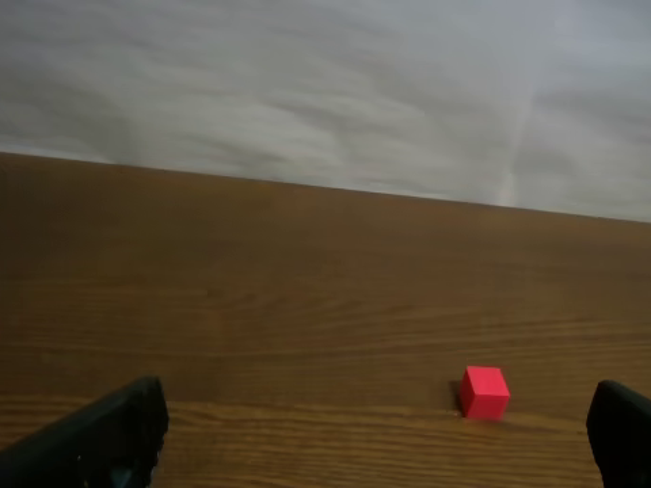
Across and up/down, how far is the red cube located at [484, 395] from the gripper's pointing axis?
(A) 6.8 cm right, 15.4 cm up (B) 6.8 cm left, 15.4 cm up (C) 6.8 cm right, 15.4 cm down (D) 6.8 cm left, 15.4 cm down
(C) 6.8 cm right, 15.4 cm down
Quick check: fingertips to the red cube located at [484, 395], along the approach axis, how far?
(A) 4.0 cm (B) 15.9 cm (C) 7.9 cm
(B) 15.9 cm
